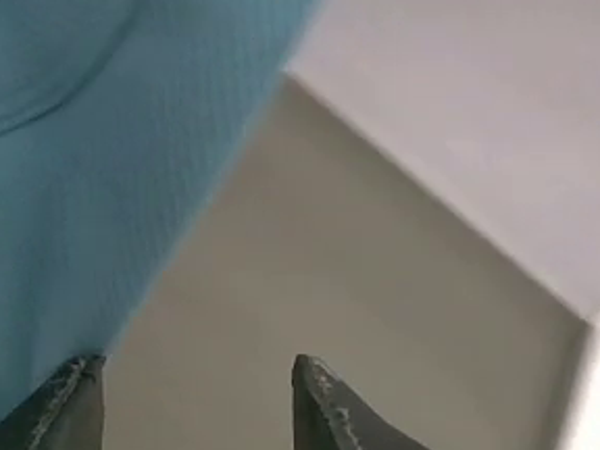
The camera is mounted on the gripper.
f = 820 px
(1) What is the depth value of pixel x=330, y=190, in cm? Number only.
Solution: 63.3
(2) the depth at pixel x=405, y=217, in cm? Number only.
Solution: 65.3
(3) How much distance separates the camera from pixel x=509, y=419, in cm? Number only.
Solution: 57.7
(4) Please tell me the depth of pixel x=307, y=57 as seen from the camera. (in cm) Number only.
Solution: 70.8
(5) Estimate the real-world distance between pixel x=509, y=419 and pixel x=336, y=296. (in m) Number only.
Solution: 0.146
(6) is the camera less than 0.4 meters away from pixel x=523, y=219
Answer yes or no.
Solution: no
